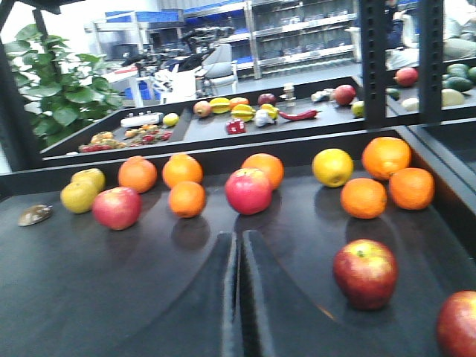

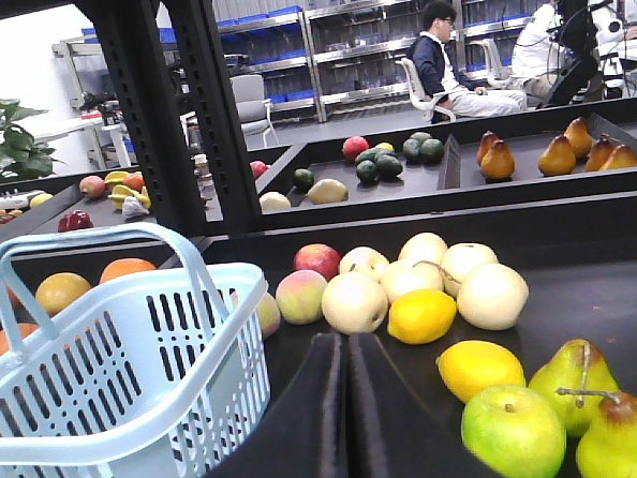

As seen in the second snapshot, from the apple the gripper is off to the left.
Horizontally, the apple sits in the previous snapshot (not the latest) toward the right.
